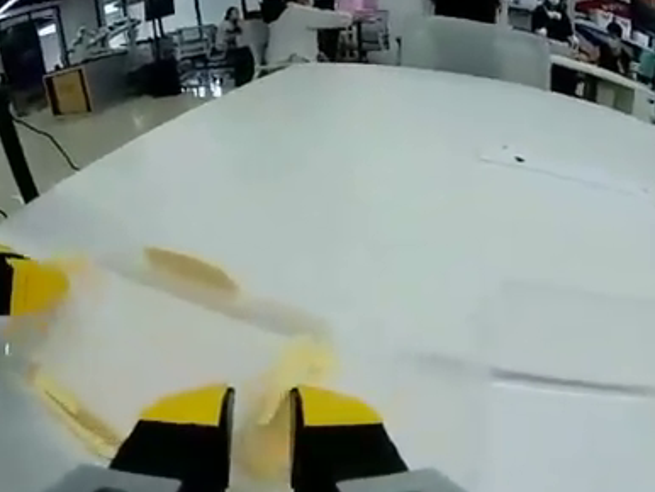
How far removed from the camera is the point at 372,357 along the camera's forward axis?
169 millimetres

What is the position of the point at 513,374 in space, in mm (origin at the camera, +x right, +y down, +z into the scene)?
(96, 65, 156)

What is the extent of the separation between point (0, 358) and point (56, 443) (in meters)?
0.080

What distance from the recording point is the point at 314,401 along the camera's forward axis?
0.333ft

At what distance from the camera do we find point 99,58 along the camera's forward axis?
3516mm

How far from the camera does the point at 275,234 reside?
0.251m

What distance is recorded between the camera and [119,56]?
12.514ft

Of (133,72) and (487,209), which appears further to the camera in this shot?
(133,72)

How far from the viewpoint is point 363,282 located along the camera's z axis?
212 mm

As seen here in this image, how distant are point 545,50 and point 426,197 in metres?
0.845

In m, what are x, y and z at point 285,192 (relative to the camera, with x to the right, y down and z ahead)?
(-0.035, -0.045, 0.301)

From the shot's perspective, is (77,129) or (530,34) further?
(77,129)

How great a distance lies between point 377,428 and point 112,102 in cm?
519.7

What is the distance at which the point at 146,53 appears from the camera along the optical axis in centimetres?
421.0

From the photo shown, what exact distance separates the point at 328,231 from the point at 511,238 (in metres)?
0.140

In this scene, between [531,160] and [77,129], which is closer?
[531,160]

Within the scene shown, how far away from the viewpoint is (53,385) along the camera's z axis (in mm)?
136
